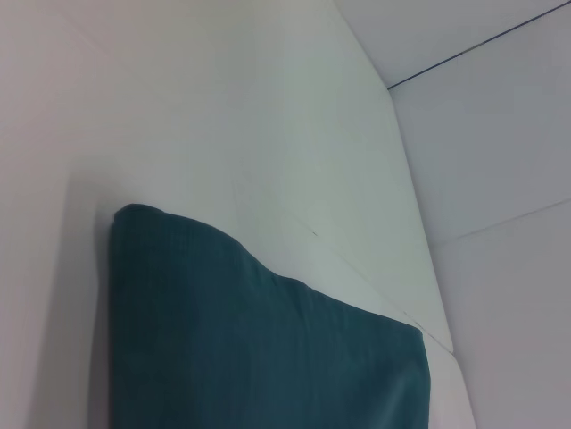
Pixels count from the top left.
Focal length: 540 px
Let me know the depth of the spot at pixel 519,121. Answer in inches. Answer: Roughly 38.0 inches from the viewpoint.
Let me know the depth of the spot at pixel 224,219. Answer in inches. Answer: Roughly 14.9 inches from the viewpoint.
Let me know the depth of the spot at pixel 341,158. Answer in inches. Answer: Roughly 26.9 inches from the viewpoint.
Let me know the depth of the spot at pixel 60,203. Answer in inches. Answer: Roughly 10.0 inches from the viewpoint.
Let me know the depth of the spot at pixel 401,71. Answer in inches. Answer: Roughly 44.3 inches from the viewpoint.
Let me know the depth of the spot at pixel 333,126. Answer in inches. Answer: Roughly 27.7 inches from the viewpoint.
